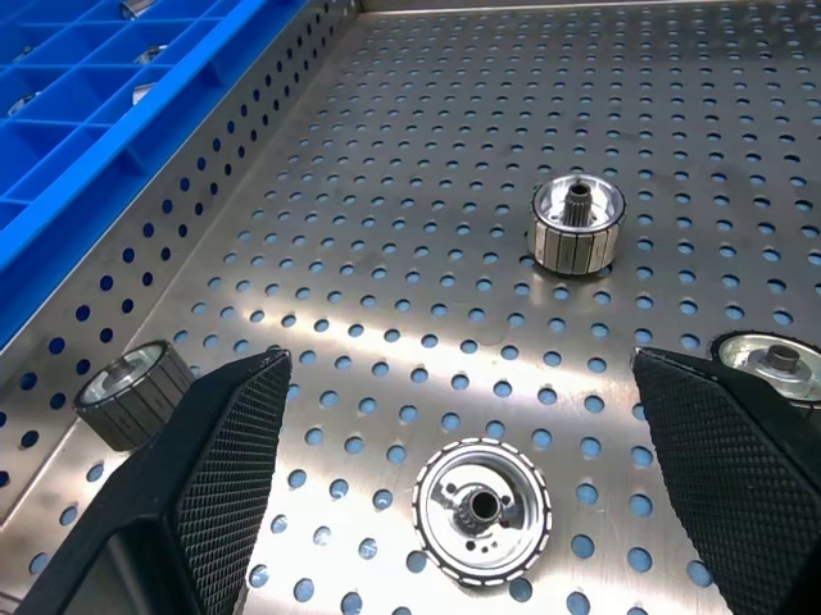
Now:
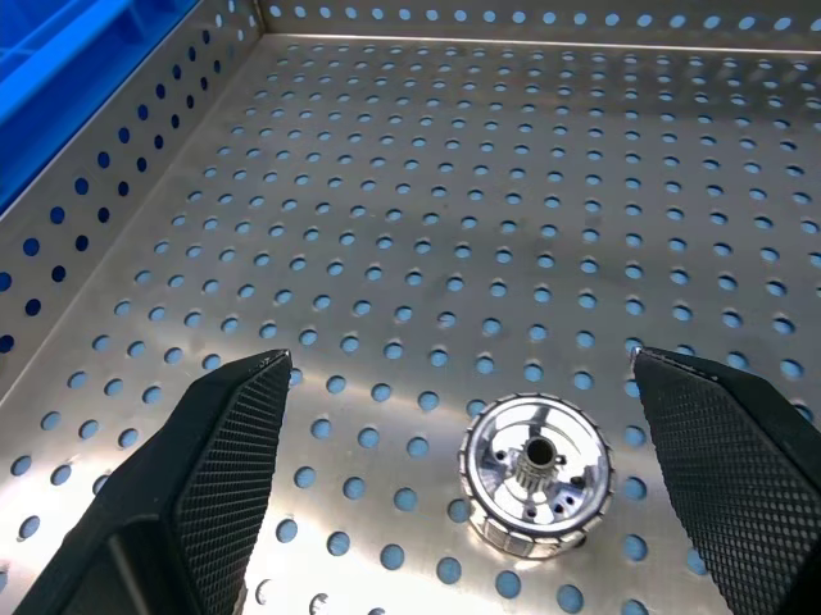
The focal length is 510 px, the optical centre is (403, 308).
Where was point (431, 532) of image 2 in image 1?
[500, 279]
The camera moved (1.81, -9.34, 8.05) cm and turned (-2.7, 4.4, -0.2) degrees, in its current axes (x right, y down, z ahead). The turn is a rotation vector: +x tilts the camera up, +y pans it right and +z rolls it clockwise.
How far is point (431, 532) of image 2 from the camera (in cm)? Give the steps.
Same point in image 1: (500, 279)
Lens distortion: small
With the camera's turn undone = (500, 279) rotated by (2.7, -4.4, 0.2) degrees = (460, 256)
Disparity in y = 256 - 532 = -276 px
Pixels from centre = 256 - 308 = -52 px
Depth = (focal length * move down - pixels from centre * move ahead) / disparity = (510 * (-9.34) - (-52) * 8.05) / (-276) = (-4763.4 - (-418.6)) / (-276) = -4344.8 / (-276) = 15.7 cm
